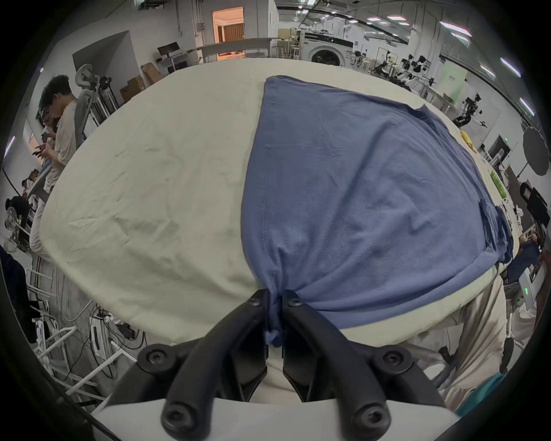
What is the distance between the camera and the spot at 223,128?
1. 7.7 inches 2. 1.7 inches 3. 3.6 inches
1
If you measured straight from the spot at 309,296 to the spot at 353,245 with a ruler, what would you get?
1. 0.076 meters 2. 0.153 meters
1
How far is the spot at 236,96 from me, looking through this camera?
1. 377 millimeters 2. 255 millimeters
2
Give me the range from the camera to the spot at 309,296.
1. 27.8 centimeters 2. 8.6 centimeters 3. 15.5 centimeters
3
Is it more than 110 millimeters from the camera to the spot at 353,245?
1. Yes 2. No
1
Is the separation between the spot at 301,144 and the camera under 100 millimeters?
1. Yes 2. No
2
